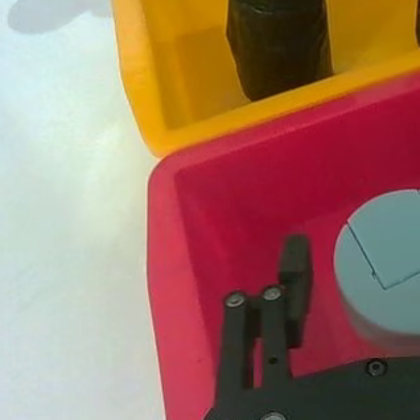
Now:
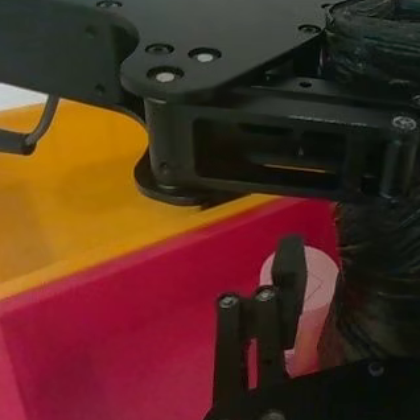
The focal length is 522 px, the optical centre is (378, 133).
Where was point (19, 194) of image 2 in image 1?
[214, 39]
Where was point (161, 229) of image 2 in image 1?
[375, 66]
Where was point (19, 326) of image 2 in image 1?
[200, 186]
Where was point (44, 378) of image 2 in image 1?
[240, 252]
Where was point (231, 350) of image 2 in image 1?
on the gripper
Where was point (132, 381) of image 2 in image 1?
hidden
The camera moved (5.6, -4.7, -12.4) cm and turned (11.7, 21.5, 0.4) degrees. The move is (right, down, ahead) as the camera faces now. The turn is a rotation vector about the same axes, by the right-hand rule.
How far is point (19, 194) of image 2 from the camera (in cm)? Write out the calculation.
Match in image 1: (214, 39)
Lens distortion: too large to triangulate
Depth ≈ 42.7 cm
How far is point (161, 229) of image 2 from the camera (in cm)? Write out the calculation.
Match in image 1: (375, 66)
Lens distortion: small
Corrected for the turn = (375, 66) rotated by (-11.7, -21.5, -0.4) degrees = (169, 174)
Shift in y = 174 - 229 = -55 px
Pixels from centre = 174 - 133 = 41 px
Depth = (focal length * move down - pixels from centre * move ahead) / shift = (522 * (-4.7) - 41 * (-12.4)) / (-55) = (-2453.4 - (-508.4)) / (-55) = -1945 / (-55) = 35.4 cm
